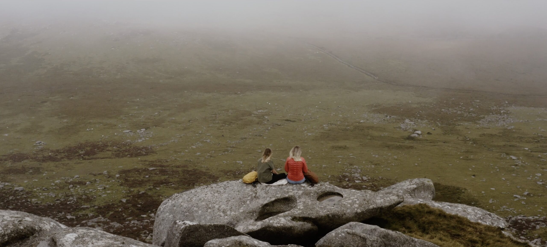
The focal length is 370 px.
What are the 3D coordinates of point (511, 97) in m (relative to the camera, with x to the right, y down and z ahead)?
(46.73, -5.17, 72.62)

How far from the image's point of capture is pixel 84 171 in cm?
3216

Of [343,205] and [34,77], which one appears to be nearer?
[343,205]

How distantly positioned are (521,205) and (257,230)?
19.8 m

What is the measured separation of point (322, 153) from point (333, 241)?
26.7 metres

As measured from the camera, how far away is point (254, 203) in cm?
1642

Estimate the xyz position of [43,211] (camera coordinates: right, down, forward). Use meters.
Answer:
(-14.56, 5.58, 23.36)

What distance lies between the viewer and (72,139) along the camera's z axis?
4281 cm

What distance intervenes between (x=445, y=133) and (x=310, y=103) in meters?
23.2

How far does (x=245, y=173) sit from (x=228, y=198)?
51.8 ft

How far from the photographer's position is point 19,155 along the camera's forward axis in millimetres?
36469

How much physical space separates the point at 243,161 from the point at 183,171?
6.04 m

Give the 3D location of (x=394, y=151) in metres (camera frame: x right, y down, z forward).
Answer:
(13.12, 3.02, 40.19)

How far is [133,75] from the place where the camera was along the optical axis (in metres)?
79.9

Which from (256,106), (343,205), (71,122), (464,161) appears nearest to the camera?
(343,205)

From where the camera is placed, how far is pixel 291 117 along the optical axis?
5462 cm

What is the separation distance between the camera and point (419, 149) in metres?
40.9

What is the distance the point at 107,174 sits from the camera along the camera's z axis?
31.2 metres

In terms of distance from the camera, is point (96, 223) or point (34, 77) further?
point (34, 77)

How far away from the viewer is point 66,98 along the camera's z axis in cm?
6172

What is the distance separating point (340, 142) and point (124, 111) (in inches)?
1289

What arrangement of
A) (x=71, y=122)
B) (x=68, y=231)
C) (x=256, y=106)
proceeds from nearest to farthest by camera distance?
1. (x=68, y=231)
2. (x=71, y=122)
3. (x=256, y=106)

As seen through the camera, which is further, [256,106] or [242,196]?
[256,106]
